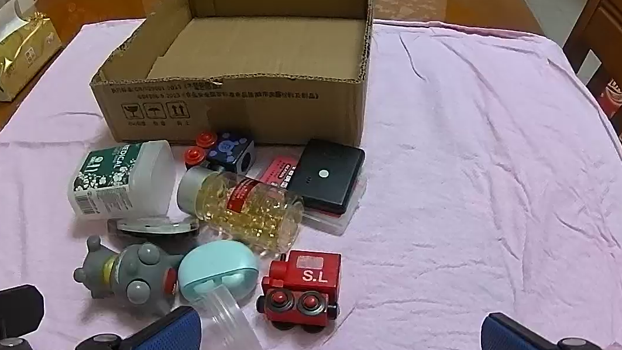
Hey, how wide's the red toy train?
Around 5.2 centimeters.
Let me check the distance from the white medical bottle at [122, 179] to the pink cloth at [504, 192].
Around 31.9 centimeters.
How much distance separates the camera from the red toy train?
Around 28.2 centimeters.
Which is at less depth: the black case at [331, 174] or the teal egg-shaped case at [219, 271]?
The teal egg-shaped case.
